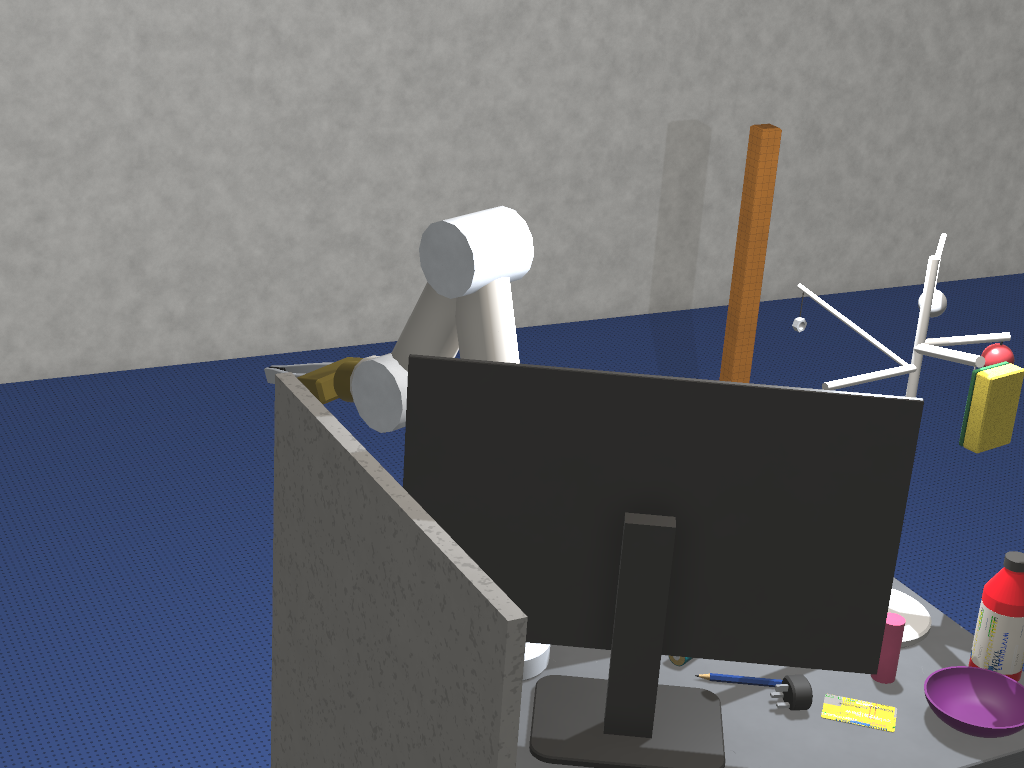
| camera-to-charger @ (794, 693) distance | 2.00 meters. |
| measured depth of the bottle @ (1002, 621) | 2.07 meters. |
| the surface at (221, 708) depth | 3.18 meters. |
